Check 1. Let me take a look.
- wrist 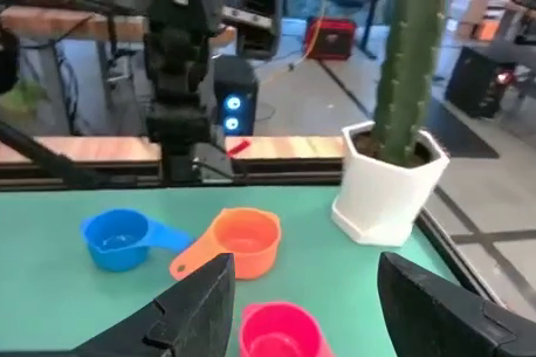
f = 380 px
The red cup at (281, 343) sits 31.8 cm from the gripper's fingertips.
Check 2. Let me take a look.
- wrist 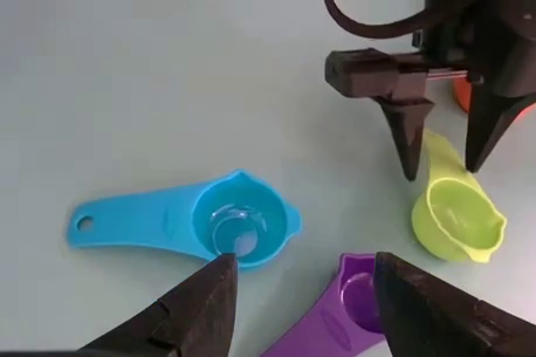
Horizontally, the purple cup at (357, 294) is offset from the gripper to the right.
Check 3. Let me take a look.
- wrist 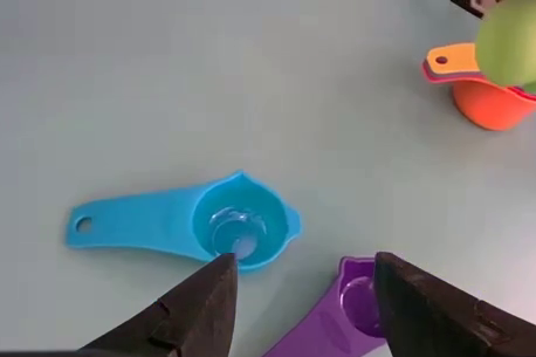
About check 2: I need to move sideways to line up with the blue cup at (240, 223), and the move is 3.7 cm to the left.
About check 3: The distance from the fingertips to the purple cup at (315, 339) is 13.0 cm.
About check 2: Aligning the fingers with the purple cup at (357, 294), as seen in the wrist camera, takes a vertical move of 8.7 cm down.
